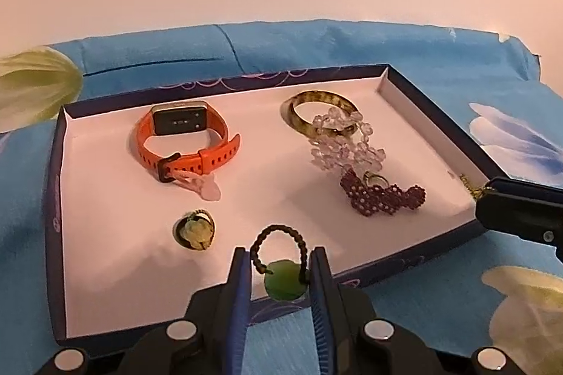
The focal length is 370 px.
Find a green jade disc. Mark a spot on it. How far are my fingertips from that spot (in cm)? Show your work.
Where the fingertips would meet: pixel (276, 262), depth ~ 13.1 cm
Green jade disc: pixel (282, 283), depth ~ 11.9 cm
Ahead = object depth - fingertip depth = 11.9 - 13.1 = -1.2 cm
Right of the fingertips ~ 0.2 cm
Down from the fingertips ~ 0.5 cm
Straight-line distance = sqrt(ahead**2 + right**2 + down**2) = sqrt((-1.2)**2 + 0.2**2 + 0.5**2) = 1.3 cm
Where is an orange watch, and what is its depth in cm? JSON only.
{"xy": [182, 117], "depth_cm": 26.9}
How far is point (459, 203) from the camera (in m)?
0.257
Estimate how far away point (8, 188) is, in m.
0.213
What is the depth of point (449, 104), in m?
0.367
